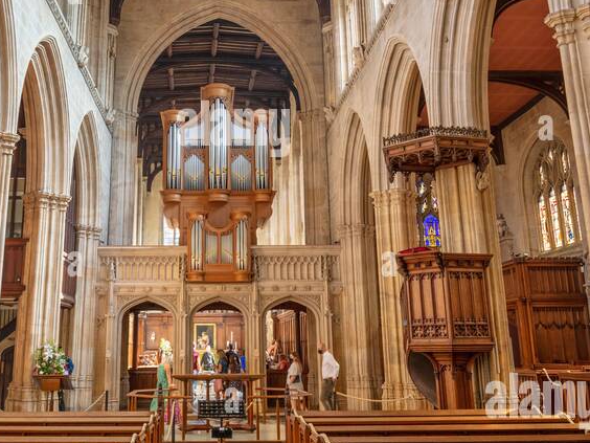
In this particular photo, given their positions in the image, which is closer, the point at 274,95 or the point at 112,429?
the point at 112,429

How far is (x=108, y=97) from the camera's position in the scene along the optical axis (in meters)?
17.1

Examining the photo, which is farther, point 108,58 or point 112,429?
point 108,58

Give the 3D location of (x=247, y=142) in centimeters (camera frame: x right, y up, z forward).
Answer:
(-133, 214, 1769)

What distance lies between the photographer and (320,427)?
5787 mm

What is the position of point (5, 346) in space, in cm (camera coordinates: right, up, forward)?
(-714, -304, 1593)

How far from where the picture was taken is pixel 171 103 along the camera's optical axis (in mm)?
25101

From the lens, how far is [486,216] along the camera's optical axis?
9416 mm

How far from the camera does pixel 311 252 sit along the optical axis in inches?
671

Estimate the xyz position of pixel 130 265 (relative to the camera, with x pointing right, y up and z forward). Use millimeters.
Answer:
(-4187, -1084, 16472)

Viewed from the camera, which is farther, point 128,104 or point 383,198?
point 128,104

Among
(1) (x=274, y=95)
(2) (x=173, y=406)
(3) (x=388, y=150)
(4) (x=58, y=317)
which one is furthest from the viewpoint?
(1) (x=274, y=95)

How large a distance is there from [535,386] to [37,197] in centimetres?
901

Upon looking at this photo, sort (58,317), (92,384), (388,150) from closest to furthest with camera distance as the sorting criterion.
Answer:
(388,150), (58,317), (92,384)

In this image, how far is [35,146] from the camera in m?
12.2

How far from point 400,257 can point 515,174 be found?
10895 mm

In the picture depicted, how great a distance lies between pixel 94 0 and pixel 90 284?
6.89 metres

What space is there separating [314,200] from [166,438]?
28.2ft

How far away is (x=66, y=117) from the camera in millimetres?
12488

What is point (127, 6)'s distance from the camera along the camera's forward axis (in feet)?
59.4

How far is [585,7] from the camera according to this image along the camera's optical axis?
6.14 metres

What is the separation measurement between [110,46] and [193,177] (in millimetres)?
4230

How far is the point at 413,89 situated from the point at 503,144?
771 cm
